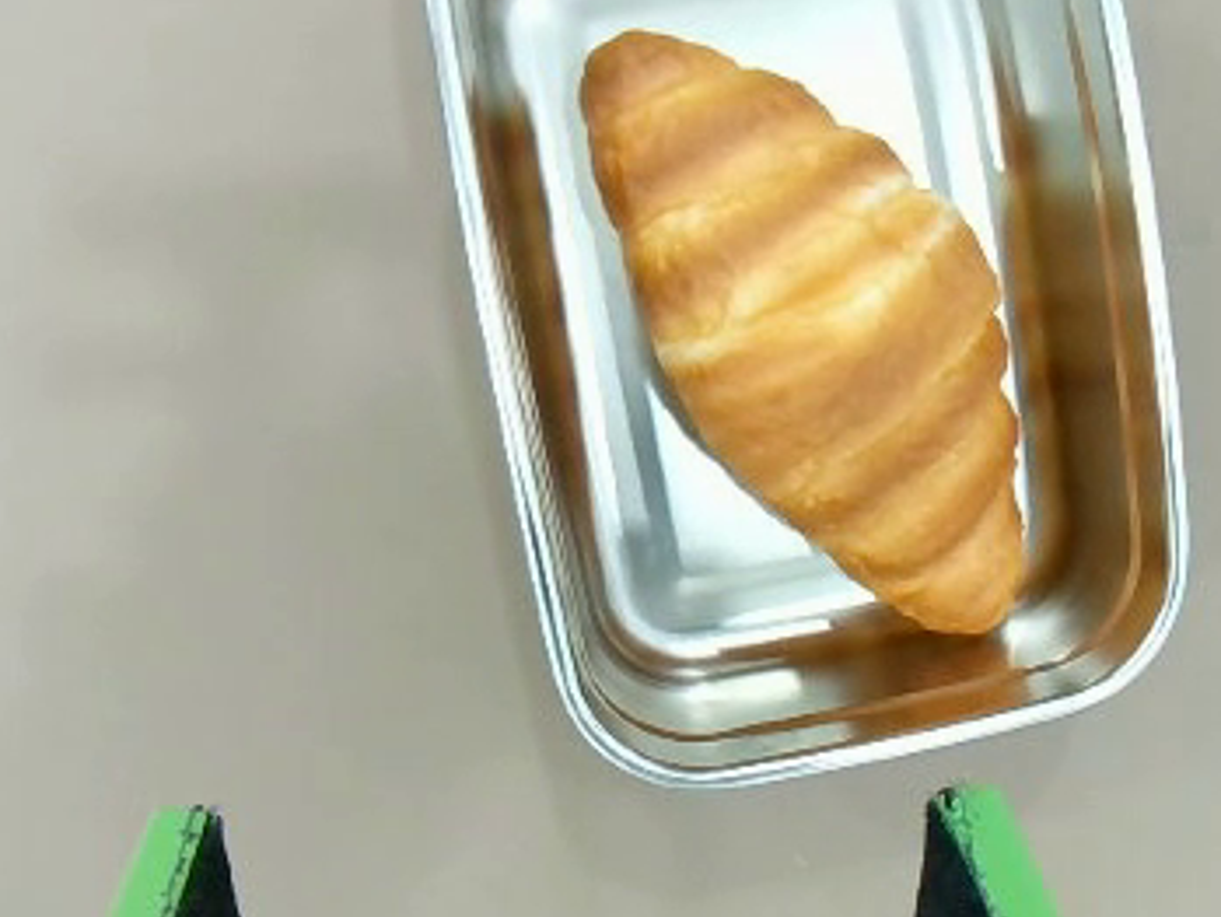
(1) So how long's the roll?
Solution: Probably 13.6 cm.
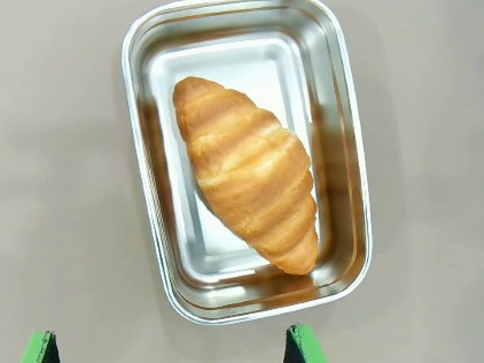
(2) So how long's the bread roll?
Solution: Probably 13.4 cm.
